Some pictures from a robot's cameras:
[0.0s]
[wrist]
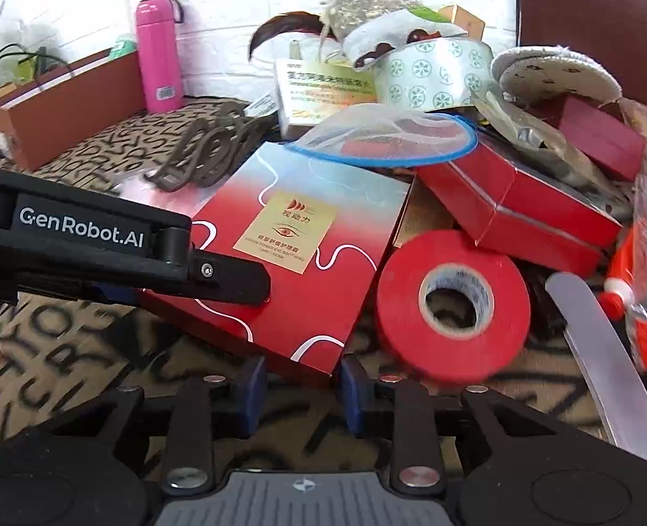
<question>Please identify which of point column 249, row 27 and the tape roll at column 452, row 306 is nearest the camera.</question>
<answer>tape roll at column 452, row 306</answer>
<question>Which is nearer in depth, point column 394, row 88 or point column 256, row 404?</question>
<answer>point column 256, row 404</answer>
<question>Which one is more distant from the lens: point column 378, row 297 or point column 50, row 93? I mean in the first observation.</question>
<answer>point column 50, row 93</answer>
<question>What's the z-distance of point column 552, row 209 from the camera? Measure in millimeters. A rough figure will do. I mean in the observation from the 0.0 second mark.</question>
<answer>169</answer>
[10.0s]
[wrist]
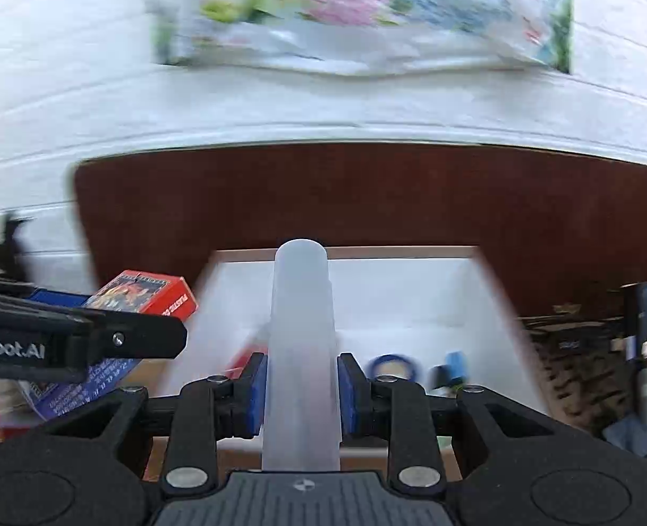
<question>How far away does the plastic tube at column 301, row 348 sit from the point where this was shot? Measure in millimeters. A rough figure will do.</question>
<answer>134</answer>
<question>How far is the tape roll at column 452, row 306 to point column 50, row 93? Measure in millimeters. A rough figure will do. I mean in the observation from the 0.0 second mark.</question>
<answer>574</answer>
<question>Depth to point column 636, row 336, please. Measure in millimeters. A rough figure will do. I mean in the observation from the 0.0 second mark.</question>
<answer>136</answer>
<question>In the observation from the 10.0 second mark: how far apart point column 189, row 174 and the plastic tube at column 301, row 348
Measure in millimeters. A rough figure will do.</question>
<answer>348</answer>
